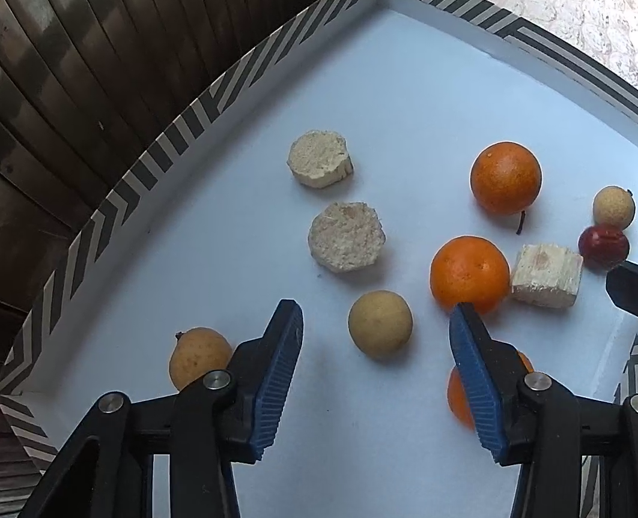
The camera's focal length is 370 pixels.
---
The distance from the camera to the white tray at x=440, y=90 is 18.3 cm.
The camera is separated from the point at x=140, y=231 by 16.7 cm.
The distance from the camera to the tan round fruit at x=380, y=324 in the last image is 12.8 cm.
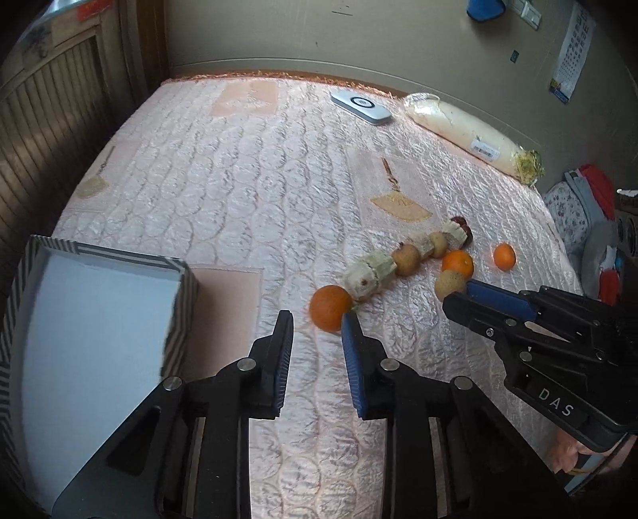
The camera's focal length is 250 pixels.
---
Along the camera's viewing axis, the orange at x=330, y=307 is 16.4 cm out.
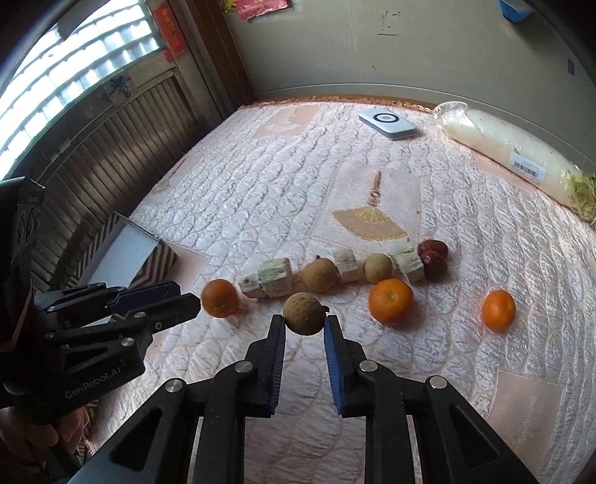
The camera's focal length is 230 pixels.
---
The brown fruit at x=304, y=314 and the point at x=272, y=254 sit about 11.3 cm from each other.
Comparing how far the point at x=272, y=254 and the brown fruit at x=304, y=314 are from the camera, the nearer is the brown fruit at x=304, y=314.
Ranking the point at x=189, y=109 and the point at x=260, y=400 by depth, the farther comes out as the point at x=189, y=109.
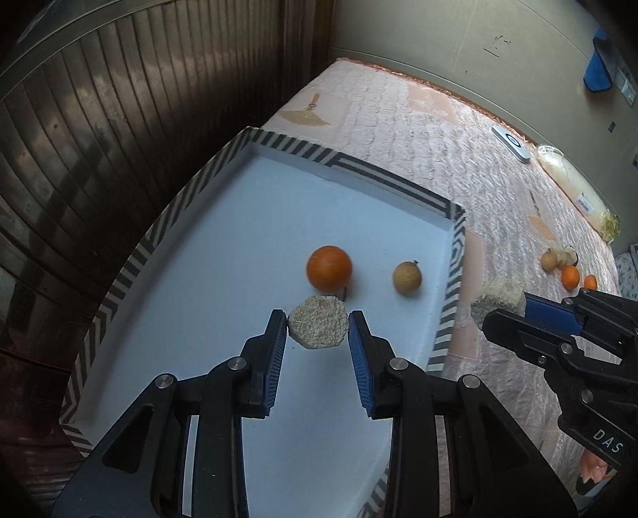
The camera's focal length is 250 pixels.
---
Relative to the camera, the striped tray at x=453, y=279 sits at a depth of 16.6 cm.
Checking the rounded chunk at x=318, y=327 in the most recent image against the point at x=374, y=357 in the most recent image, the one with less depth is the point at x=374, y=357 in the most recent image.
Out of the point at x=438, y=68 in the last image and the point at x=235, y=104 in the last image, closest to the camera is the point at x=235, y=104 in the last image.
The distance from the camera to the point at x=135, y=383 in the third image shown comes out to 17.7 cm.
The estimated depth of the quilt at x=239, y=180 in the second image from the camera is 23.7 cm.
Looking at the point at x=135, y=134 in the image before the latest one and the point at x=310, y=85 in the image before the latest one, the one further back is the point at x=310, y=85 in the image before the latest one.
